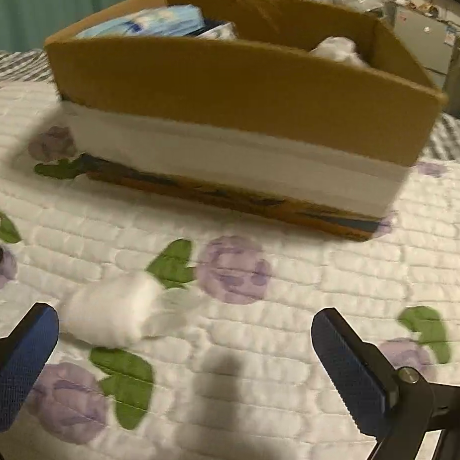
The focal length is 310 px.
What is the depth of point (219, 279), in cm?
16.5
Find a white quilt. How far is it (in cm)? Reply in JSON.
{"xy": [221, 424], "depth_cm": 11.6}
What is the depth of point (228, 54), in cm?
11.6
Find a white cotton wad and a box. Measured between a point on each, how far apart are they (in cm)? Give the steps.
White cotton wad: at (130, 307), depth ≈ 13.2 cm
Box: at (251, 123), depth ≈ 13.8 cm
Difference in the image plane ≈ 10.1 cm
Depth difference = 13.8 − 13.2 = 0.6 cm
Distance = √(difference in the image plane² + depth difference²) = √(10.1² + 0.6²) = 10.1 cm
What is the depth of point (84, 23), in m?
0.166
